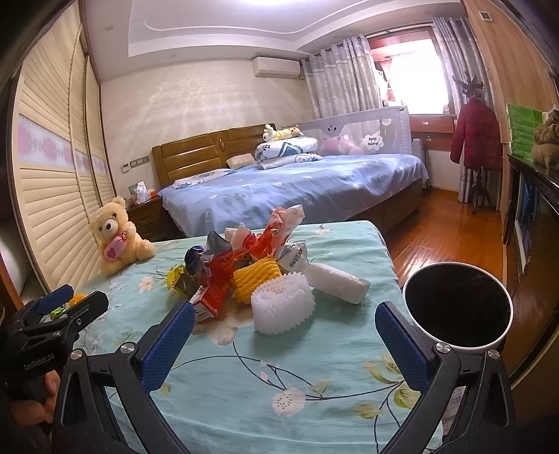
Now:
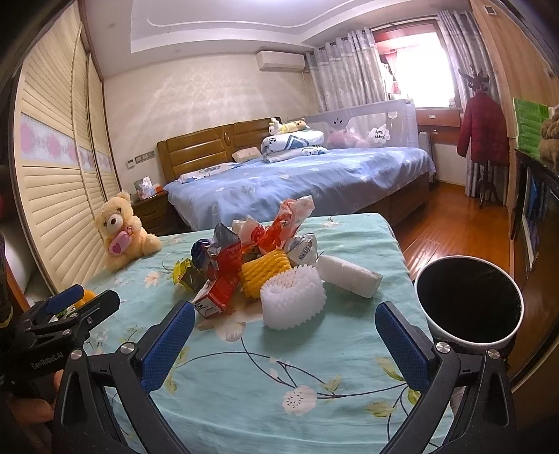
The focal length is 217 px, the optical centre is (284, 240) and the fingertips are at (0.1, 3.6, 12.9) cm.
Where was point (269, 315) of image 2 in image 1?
[259, 320]
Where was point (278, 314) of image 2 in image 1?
[268, 319]
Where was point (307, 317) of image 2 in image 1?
[296, 322]
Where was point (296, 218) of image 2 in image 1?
[286, 226]
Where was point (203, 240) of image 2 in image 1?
[196, 247]
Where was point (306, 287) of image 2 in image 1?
[295, 294]
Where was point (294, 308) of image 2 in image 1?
[284, 313]
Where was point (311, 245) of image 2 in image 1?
[301, 252]
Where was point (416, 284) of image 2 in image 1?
[404, 290]
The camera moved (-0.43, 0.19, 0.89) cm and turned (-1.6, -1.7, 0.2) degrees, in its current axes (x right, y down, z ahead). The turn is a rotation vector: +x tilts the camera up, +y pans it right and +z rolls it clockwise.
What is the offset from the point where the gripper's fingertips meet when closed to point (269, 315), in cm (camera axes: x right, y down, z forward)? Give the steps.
Match in image 1: (259, 320)
Lens distortion: small
Without the rotation = (259, 320) rotated by (1.6, 1.7, -0.2) degrees = (266, 313)
Disparity in x = 266 − 269 = -3 px, too small to triangulate
Estimated depth ≈ 22.1 cm
Right of the camera ≈ -1.6 cm
Down from the camera ≈ 7.9 cm
From the fingertips = (right, down, depth) − fingertips = (-1.6, 7.9, 22.1) − (0.1, 3.6, 12.9) = (-1.7, 4.3, 9.2) cm
Between the fingers? no
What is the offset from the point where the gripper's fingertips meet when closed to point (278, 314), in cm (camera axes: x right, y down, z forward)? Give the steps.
Match in image 1: (268, 319)
Lens distortion: small
Without the rotation = (268, 319) rotated by (1.6, 1.7, -0.2) degrees = (275, 312)
Disparity in x = 275 − 278 = -3 px, too small to triangulate
Estimated depth ≈ 21.7 cm
Right of the camera ≈ -0.6 cm
Down from the camera ≈ 7.7 cm
From the fingertips = (right, down, depth) − fingertips = (-0.6, 7.7, 21.7) − (0.1, 3.6, 12.9) = (-0.7, 4.1, 8.8) cm
Between the fingers? no
